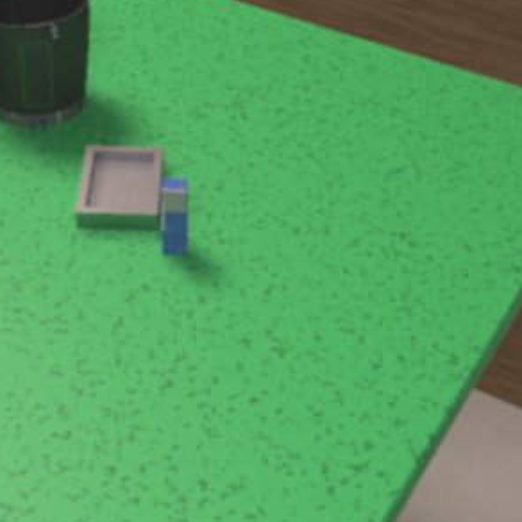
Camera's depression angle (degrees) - 40 degrees
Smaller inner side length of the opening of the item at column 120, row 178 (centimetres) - 4 centimeters
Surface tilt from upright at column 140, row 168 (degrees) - 87 degrees
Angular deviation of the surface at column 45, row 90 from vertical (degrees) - 7 degrees
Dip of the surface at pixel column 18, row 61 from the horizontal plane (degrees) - 85 degrees
